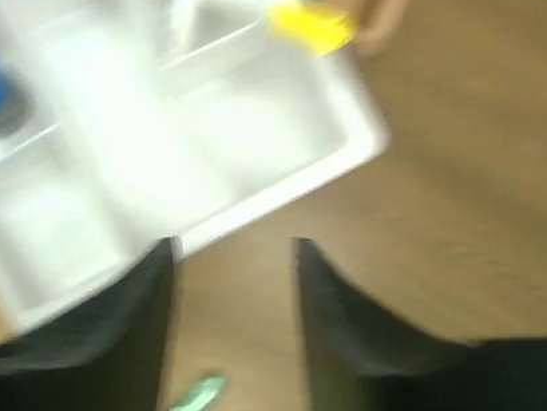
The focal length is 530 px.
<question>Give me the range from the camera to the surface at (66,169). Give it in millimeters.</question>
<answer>That's 253 millimeters.</answer>
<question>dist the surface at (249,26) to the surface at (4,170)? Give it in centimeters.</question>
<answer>Straight line: 12.3 centimeters.</answer>
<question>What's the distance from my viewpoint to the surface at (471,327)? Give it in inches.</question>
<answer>20.1 inches, roughly.</answer>
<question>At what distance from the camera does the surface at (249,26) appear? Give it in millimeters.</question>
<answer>Roughly 218 millimeters from the viewpoint.</answer>
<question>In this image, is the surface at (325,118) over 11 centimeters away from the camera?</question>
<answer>Yes.</answer>
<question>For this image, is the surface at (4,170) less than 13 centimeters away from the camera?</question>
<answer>No.</answer>
